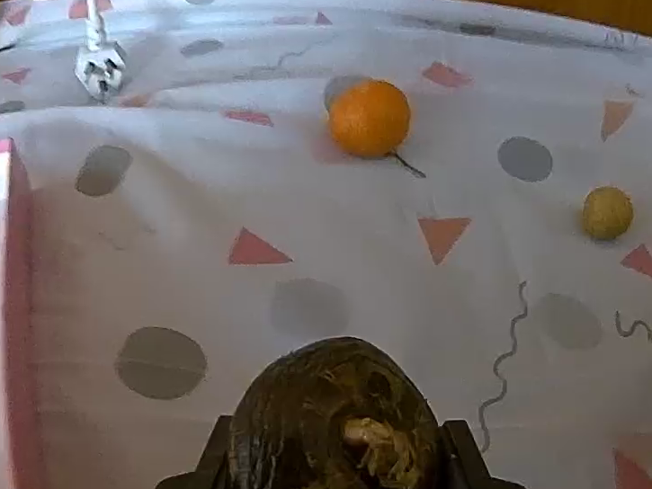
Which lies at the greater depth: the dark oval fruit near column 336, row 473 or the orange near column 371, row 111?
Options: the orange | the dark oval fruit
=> the orange
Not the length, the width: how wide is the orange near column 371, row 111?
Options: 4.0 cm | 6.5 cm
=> 4.0 cm
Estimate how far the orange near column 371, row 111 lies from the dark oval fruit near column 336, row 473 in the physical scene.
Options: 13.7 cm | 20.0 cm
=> 20.0 cm
